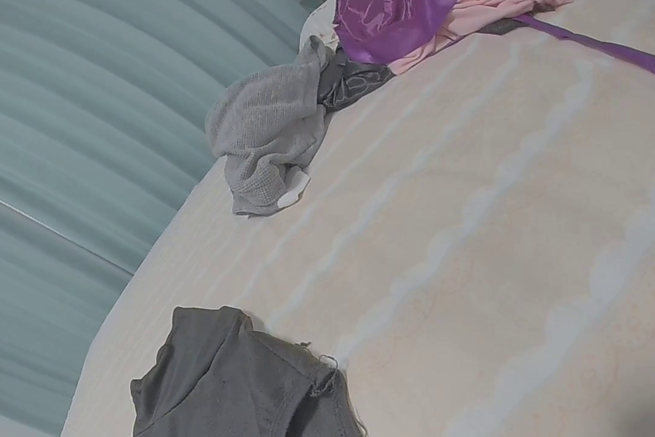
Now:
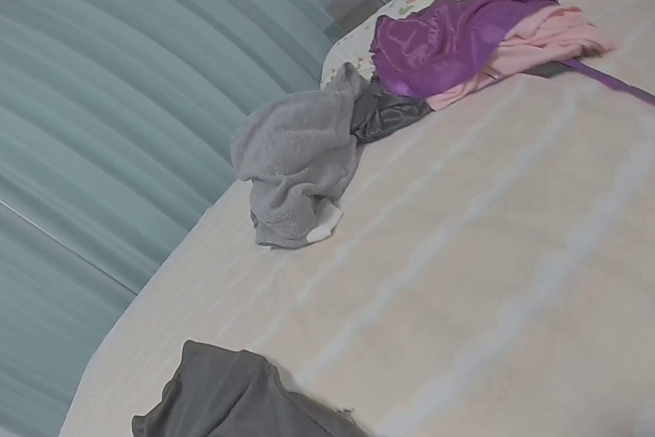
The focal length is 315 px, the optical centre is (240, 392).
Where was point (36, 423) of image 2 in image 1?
[44, 413]
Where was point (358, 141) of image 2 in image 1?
[327, 109]
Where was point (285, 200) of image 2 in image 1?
[254, 170]
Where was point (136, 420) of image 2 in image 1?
[134, 383]
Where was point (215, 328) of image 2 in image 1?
[202, 293]
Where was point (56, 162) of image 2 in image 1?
[43, 153]
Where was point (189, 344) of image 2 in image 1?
[177, 310]
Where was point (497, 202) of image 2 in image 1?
[437, 152]
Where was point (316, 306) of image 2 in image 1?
[284, 262]
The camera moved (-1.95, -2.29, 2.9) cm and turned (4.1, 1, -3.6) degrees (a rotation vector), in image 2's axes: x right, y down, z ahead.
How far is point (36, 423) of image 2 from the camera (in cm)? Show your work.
Match in image 1: (44, 413)
Lens distortion: too large to triangulate
Depth ≈ 226.8 cm
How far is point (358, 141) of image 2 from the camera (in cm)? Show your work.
Match in image 1: (327, 109)
Lens distortion: too large to triangulate
Depth ≈ 32.4 cm
